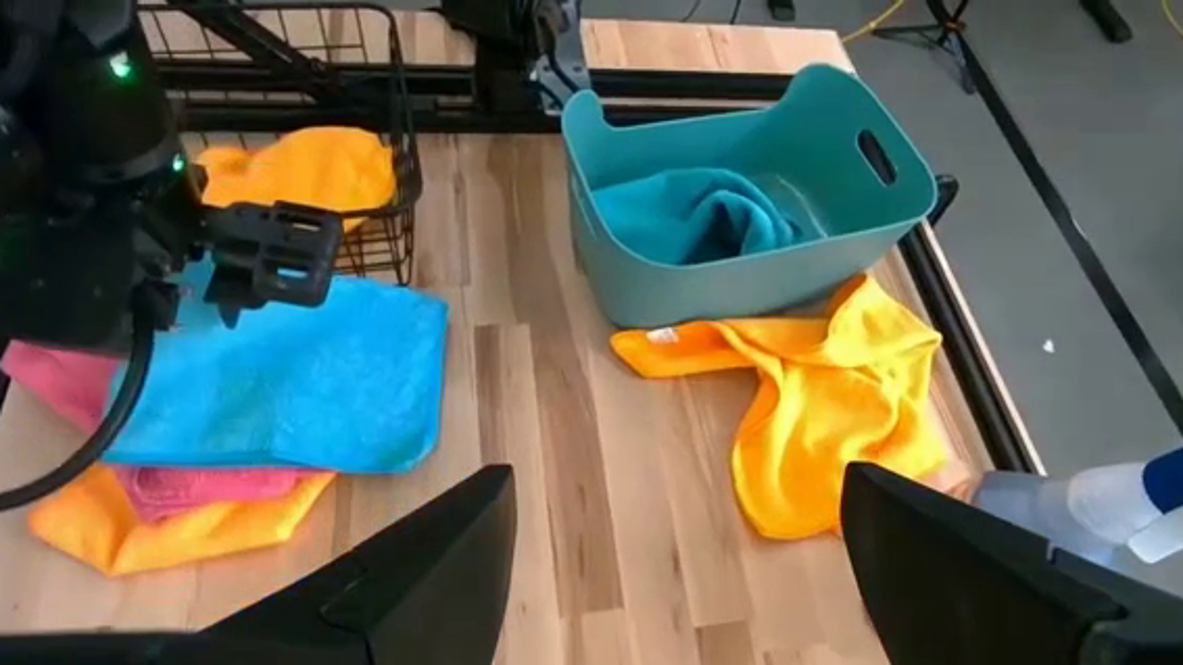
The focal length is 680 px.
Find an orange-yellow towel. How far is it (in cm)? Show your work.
Pixel: (835, 413)
Endpoints: (771, 320), (820, 529)
Apparent size = √((820 − 771)² + (529 − 320)²) = 215 px
Physical size ≈ 17.2 cm
Depth = focal length × physical size / apparent size = 680 × 17.2 / 215 = 54.4 cm
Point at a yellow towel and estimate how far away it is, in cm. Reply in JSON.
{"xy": [326, 167], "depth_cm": 55.8}
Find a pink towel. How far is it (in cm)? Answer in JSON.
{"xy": [65, 376], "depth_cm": 43.4}
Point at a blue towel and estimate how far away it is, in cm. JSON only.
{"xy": [687, 217], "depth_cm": 57.7}
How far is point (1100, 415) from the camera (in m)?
1.71
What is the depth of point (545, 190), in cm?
63.7
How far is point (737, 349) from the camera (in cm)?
53.9
